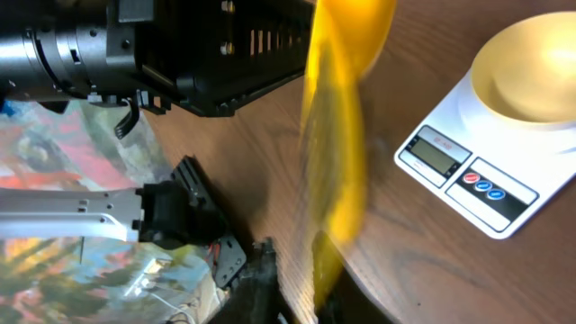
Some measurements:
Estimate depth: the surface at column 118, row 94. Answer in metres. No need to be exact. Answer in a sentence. Relative to the camera, the surface at column 118, row 94 sits at a depth of 0.16 m.
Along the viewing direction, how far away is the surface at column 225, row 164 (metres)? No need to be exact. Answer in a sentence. The depth of the surface at column 225, row 164 is 0.59 m.
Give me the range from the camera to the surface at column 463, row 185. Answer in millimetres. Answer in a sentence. Looking through the camera, the surface at column 463, row 185 is about 331 mm away.
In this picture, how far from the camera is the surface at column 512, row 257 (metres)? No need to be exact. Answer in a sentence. Looking through the camera, the surface at column 512, row 257 is about 0.30 m away.
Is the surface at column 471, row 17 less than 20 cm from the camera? no
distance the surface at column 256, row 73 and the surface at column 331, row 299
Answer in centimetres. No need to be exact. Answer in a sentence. Going straight from the surface at column 256, row 73 to the surface at column 331, row 299 covers 11 cm.
